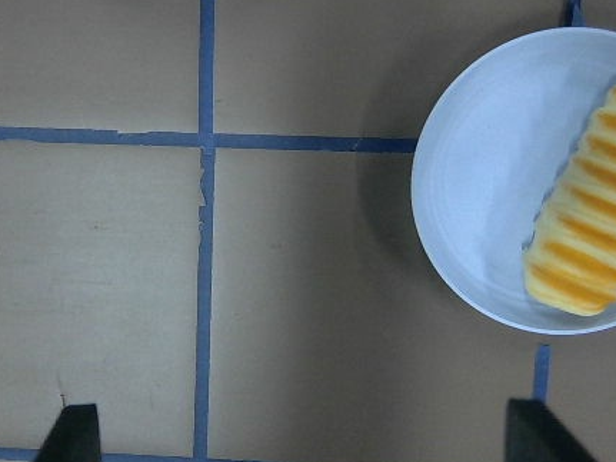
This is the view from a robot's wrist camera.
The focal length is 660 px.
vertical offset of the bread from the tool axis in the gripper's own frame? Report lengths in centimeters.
1 centimeter up.

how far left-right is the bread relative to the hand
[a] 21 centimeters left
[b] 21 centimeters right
b

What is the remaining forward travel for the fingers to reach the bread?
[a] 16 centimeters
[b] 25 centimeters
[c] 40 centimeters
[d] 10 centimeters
b

